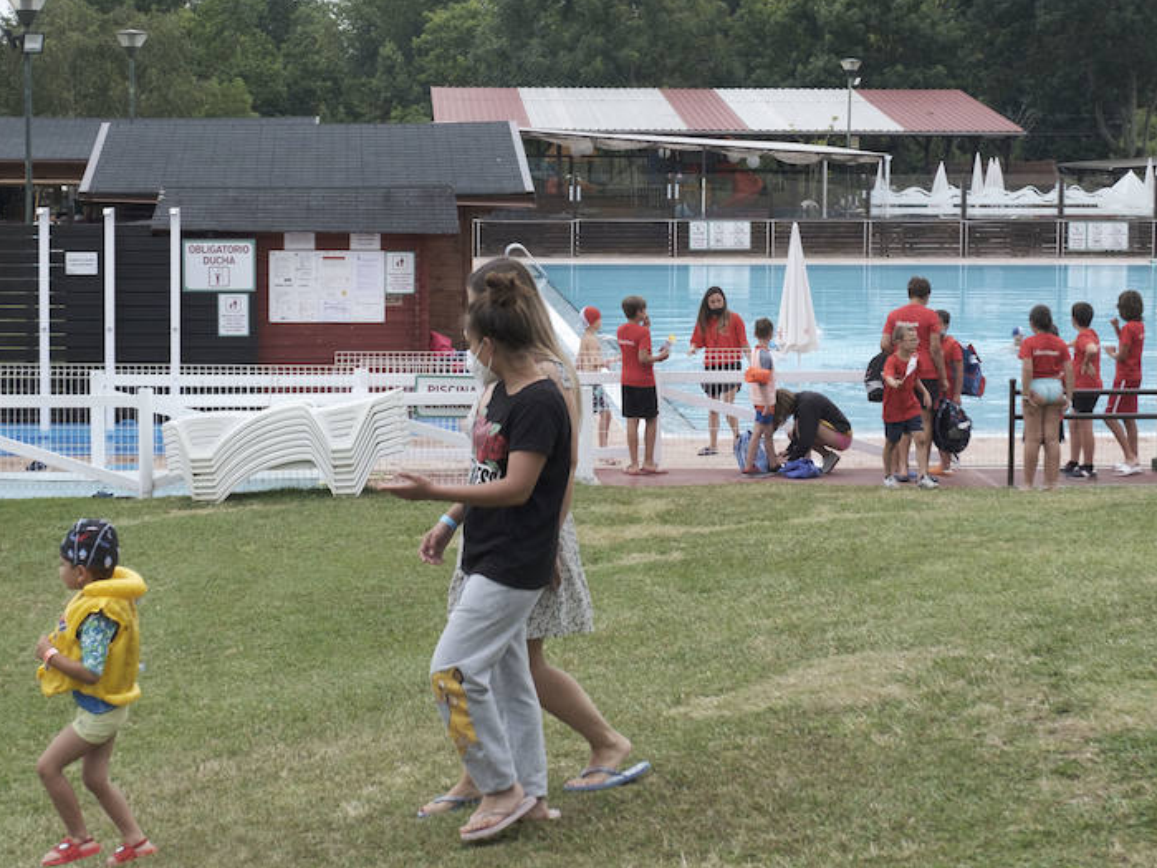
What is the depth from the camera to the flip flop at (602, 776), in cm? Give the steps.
Edges: (564, 783), (651, 770)
Physical size across the view: about 28.2 cm
Size in the image = sqrt((651 - 564)^2 + (783 - 770)^2) = 88 px
Focal length: about 1770 px
Depth = focal length * physical size / size in the image = 1770 * 28.2 / 88 = 567.2 cm
